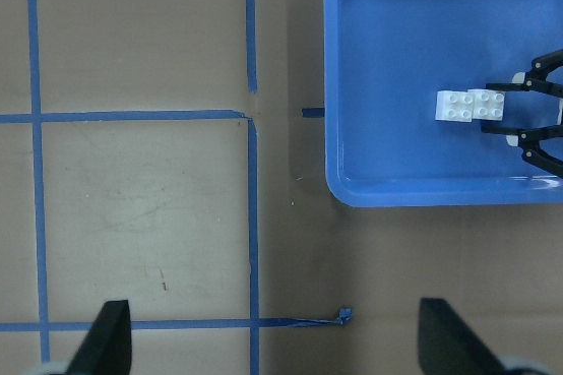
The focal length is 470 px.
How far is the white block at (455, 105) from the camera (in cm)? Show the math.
Real size ≈ 3.6 cm
Opposite edges: (437, 104), (471, 107)
Size in pixels = √((471 − 437)² + (107 − 104)²) = 34 px
Distance = focal length × real size ÷ size in pixels = 470 × 3.6 ÷ 34 = 49.8 cm
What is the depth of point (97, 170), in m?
0.525
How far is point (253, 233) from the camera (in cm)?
53.1
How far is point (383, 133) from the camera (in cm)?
52.6
